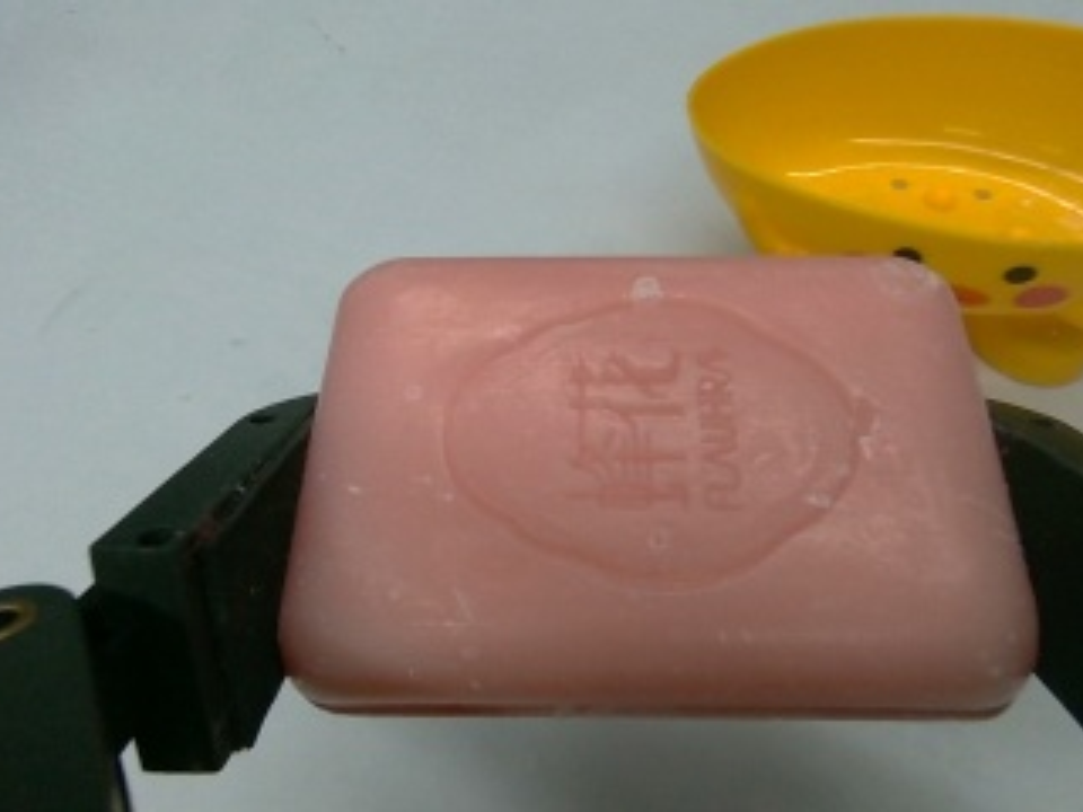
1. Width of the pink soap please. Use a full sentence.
For the pink soap, the width is 1.9 inches.
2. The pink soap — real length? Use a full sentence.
Based on the photo, the length of the pink soap is estimated at 2.8 inches.
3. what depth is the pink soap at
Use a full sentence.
By my estimate, the pink soap is 2.8 inches from the camera.
